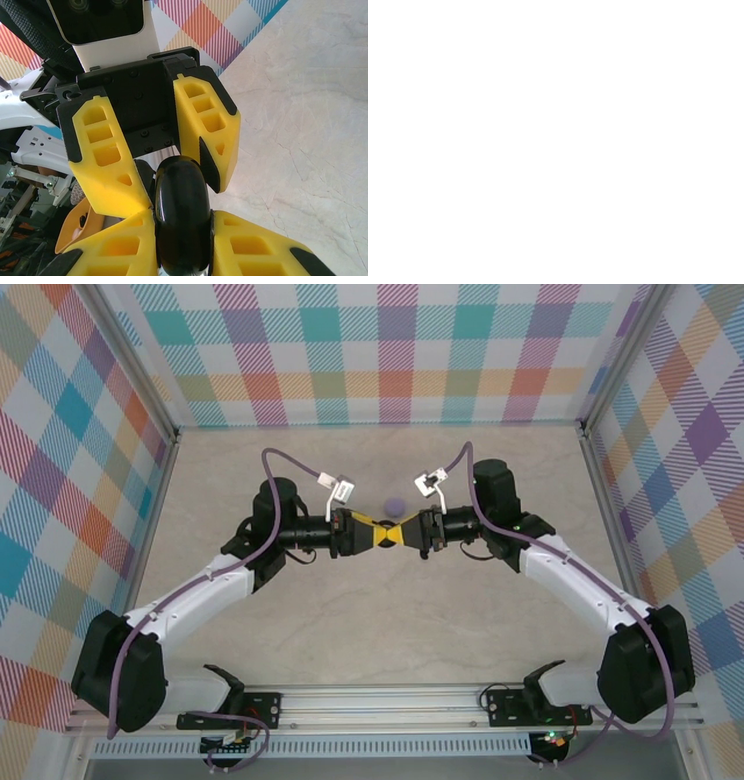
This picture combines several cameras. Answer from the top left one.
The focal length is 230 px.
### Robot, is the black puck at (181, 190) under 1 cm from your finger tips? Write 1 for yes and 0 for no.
0

